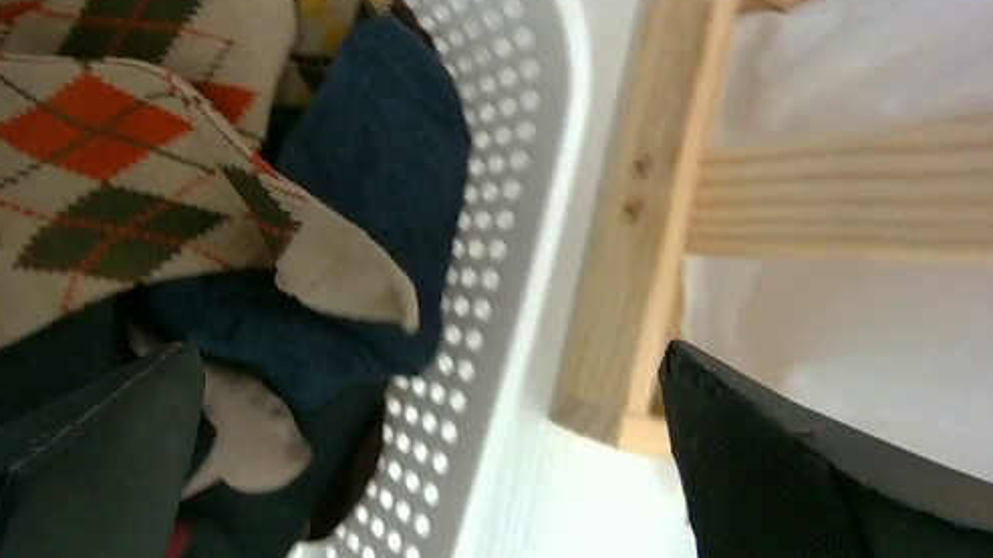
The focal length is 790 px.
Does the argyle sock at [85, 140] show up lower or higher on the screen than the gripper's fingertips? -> In the camera image, the argyle sock at [85, 140] appears higher than the gripper's fingertips.
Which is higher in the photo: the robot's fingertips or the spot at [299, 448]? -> The robot's fingertips are higher in the photo.
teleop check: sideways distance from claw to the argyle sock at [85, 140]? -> 10.0 cm to the left, approximately.
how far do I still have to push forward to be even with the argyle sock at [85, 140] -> It's 9.4 cm.
